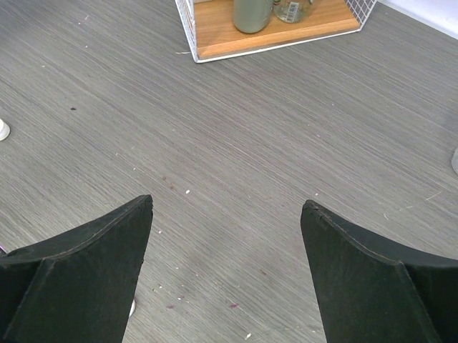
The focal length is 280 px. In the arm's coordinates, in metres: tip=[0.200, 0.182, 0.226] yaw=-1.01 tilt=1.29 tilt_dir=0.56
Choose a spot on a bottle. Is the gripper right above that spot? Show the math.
Bottle: at (252, 14)
Where the gripper would land: (223, 255)
Error right in the picture ≈ 0.037 m
Error up in the picture ≈ 0.350 m
Picture right, in the arm's axes = (cos(yaw), sin(yaw)) = (cos(-1.01), sin(-1.01)) = (0.532, -0.847)
Picture up, in the arm's axes = (-sin(yaw), cos(yaw)) = (0.847, 0.532)
Move = error right × picture right + error up × picture up = 0.037 × (0.532, -0.847) + 0.350 × (0.847, 0.532) = (0.316, 0.155) m
Target = tip + move = (0.200, 0.182) + (0.316, 0.155) = (0.516, 0.337) m
Length of the move = √(0.316² + 0.155²) = 0.352 m
Lined up (within 0.02 m)? 0.352 ≥ 0.02, so no
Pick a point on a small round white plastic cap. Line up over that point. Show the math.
Small round white plastic cap: at (5, 130)
Where the gripper would land: (223, 255)
Error right in the picture ≈ -0.306 m
Error up in the picture ≈ 0.160 m
Picture right, in the arm's axes = (cos(yaw), sin(yaw)) = (cos(-1.01), sin(-1.01)) = (0.532, -0.847)
Picture up, in the arm's axes = (-sin(yaw), cos(yaw)) = (0.847, 0.532)
Move = error right × picture right + error up × picture up = -0.306 × (0.532, -0.847) + 0.160 × (0.847, 0.532) = (-0.027, 0.344) m
Target = tip + move = (0.200, 0.182) + (-0.027, 0.344) = (0.173, 0.526) m
Length of the move = √((-0.027)² + 0.344²) = 0.345 m
Lined up before the move (within 0.02 m)? 0.345 ≥ 0.02, so no
